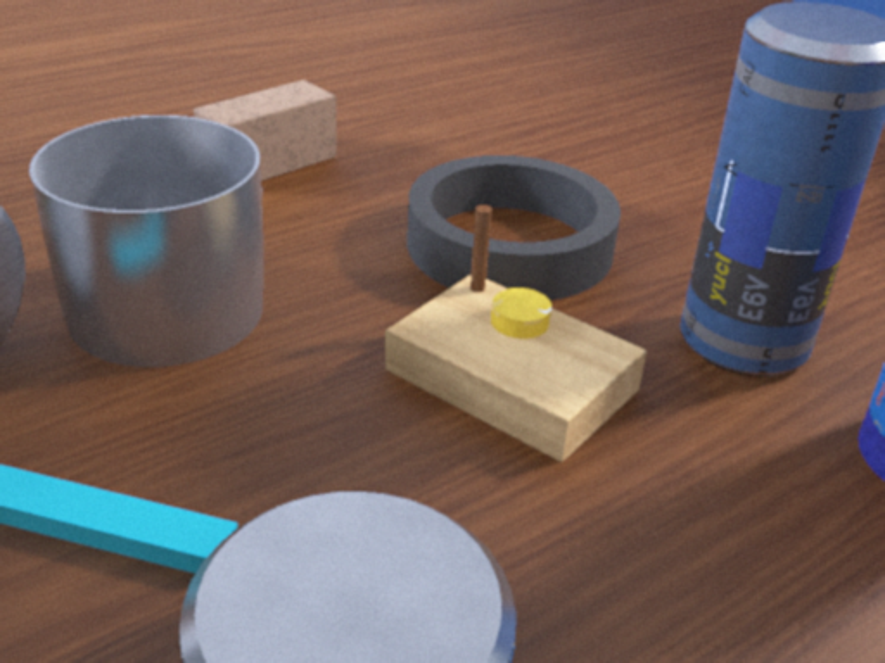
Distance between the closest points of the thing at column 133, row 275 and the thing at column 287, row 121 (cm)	6.6 centimeters
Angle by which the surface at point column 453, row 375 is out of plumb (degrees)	1°
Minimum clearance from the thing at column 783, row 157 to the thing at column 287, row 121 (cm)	21.5 centimeters
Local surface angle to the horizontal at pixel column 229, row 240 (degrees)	89°
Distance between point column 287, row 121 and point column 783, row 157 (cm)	26.0 centimeters
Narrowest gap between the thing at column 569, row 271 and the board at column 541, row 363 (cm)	1.1 centimeters
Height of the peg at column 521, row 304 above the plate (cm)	0.8 centimeters
